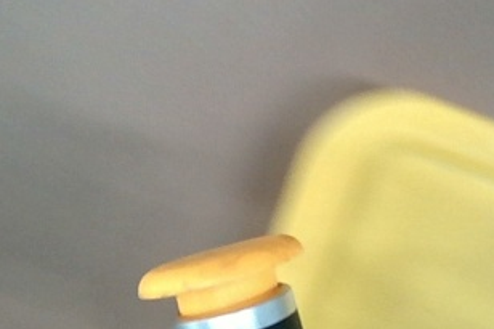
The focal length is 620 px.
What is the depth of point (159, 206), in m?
0.25
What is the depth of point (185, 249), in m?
0.25
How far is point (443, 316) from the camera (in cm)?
26.3
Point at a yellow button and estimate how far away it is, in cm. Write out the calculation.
Position in the image: (230, 278)
Opposite edges: (214, 248), (230, 310)
Span in the image = √((230 - 214)² + (310 - 248)²) = 64 px
Physical span ≈ 1.6 cm
Depth = focal length × physical span / span in the image = 620 × 1.6 / 64 = 15.5 cm
